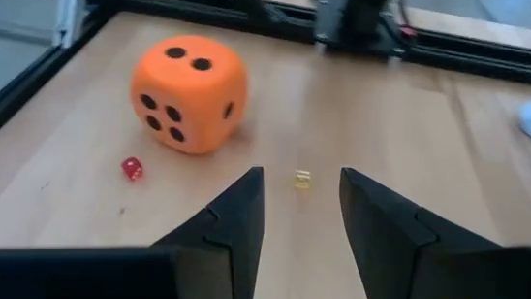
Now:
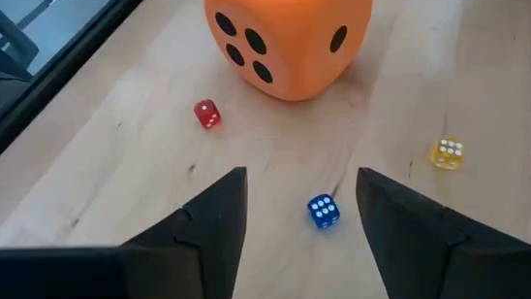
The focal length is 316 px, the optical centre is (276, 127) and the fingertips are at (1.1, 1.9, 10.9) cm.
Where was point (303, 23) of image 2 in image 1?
[207, 102]
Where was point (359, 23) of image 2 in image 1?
[240, 101]
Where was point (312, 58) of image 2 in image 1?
[212, 124]
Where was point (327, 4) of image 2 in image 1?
[220, 90]
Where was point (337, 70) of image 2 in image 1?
[228, 131]
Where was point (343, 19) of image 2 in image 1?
[230, 99]
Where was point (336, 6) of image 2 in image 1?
[226, 91]
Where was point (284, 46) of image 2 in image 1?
[194, 116]
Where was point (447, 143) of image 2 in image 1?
[300, 171]
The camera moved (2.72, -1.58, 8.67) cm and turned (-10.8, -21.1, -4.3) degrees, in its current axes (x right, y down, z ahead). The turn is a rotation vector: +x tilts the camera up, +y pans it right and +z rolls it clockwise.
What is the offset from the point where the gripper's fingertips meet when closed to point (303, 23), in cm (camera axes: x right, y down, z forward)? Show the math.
In image 1: (207, 102)
Lens distortion: small
Without the rotation = (207, 102) rotated by (10.8, 21.1, 4.3) degrees = (329, 40)
Shift in x = 329 - 303 = 26 px
Pixels from centre = 329 - 276 = 53 px
Depth = (focal length * move right - pixels from centre * move ahead) / shift = (316 * 2.72 - 53 * 8.67) / 26 = (859.52 - 459.51) / 26 = 400.01 / 26 = 15.4 cm
Right of the camera = (x - centre x) * depth / focal length = (303 - 276) * 15.4 / 316 = 1.3 cm
Down from the camera = (y - centre y) * depth / focal length = (23 - 127) * 15.4 / 316 = -5.1 cm
From the fingertips = (right, down, depth) - fingertips = (1.3, -5.1, 15.4) - (1.1, 1.9, 10.9) = (0.2, -7.0, 4.5) cm
Between the fingers? no
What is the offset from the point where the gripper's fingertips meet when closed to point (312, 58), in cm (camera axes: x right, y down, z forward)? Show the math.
In image 1: (212, 124)
Lens distortion: small
Without the rotation = (212, 124) rotated by (10.8, 21.1, 4.3) degrees = (333, 63)
Shift in x = 333 - 312 = 21 px
Pixels from centre = 333 - 276 = 57 px
Depth = (focal length * move right - pixels from centre * move ahead) / shift = (316 * 2.72 - 57 * 8.67) / 21 = (859.52 - 494.19) / 21 = 365.33 / 21 = 17.4 cm
Right of the camera = (x - centre x) * depth / focal length = (312 - 276) * 17.4 / 316 = 2.0 cm
Down from the camera = (y - centre y) * depth / focal length = (58 - 127) * 17.4 / 316 = -3.8 cm
From the fingertips = (right, down, depth) - fingertips = (2.0, -3.8, 17.4) - (1.1, 1.9, 10.9) = (0.9, -5.7, 6.5) cm
Between the fingers? no
